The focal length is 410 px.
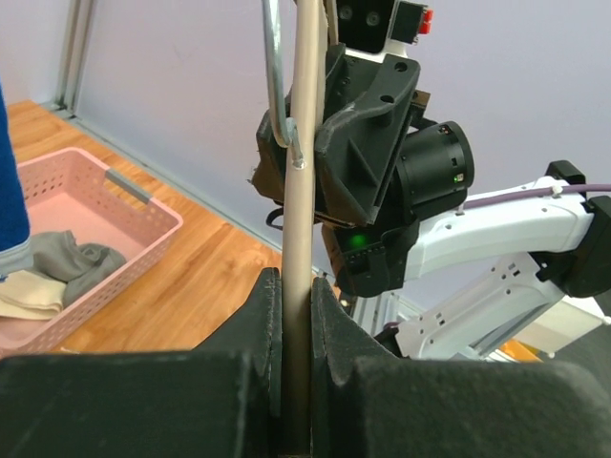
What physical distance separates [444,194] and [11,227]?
27.9cm

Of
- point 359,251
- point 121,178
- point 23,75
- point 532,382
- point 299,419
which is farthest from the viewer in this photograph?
point 23,75

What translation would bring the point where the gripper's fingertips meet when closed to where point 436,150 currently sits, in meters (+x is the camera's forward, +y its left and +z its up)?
(0.155, -0.098, 0.078)

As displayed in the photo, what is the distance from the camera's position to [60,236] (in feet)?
1.72

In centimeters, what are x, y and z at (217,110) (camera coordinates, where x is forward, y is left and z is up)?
(79.3, 17.0, 22.8)

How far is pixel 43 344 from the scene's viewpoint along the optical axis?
43.1 centimetres

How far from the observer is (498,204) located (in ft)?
1.27

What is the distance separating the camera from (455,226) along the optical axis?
14.46 inches

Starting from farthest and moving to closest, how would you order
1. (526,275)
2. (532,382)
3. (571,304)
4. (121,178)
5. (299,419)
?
(571,304) → (121,178) → (526,275) → (299,419) → (532,382)

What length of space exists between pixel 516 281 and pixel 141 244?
531mm

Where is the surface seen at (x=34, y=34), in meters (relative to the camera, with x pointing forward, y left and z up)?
(0.707, 0.469, 0.336)

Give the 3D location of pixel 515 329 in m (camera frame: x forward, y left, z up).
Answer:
(0.814, -0.417, -0.201)

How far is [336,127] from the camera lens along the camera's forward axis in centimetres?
15.8

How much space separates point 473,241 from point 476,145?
37.9 cm

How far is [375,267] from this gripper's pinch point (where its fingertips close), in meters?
0.20

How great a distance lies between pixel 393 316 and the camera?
830 mm

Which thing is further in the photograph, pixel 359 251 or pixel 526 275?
pixel 526 275

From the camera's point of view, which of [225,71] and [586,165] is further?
[225,71]

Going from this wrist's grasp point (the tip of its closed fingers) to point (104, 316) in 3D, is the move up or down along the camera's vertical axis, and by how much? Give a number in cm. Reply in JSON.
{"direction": "down", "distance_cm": 9.4}

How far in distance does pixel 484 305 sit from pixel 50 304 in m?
0.51

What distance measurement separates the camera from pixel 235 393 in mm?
37

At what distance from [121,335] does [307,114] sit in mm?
478

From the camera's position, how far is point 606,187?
0.41 metres

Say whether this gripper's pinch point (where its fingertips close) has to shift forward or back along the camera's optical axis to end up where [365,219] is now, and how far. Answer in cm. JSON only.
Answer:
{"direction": "forward", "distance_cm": 6.3}

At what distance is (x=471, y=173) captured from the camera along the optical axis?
308 mm

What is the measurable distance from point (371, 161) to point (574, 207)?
0.27 m

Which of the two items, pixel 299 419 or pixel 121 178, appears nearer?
pixel 299 419
